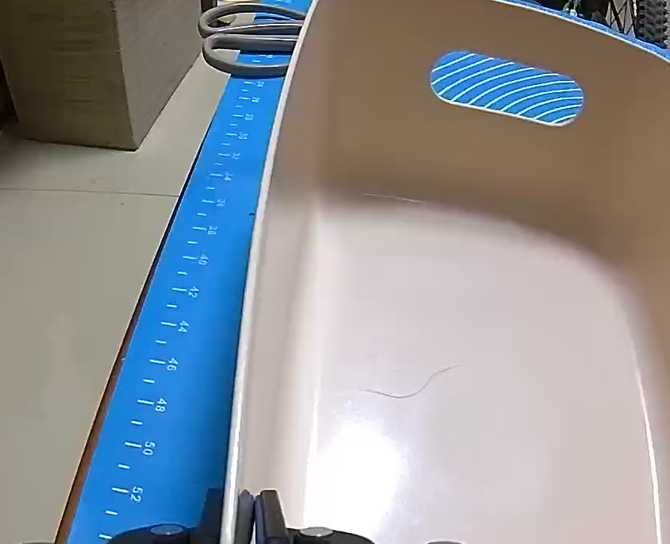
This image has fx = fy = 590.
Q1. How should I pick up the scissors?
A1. By the grey handles, blades away from you.

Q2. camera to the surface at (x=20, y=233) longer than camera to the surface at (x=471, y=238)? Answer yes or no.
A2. yes

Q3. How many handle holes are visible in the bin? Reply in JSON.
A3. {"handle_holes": 1}

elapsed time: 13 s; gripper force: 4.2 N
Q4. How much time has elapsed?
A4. 13 seconds have elapsed.

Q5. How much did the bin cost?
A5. Can't tell from the photo.

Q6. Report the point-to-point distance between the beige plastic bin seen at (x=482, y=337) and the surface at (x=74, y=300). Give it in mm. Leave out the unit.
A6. 671

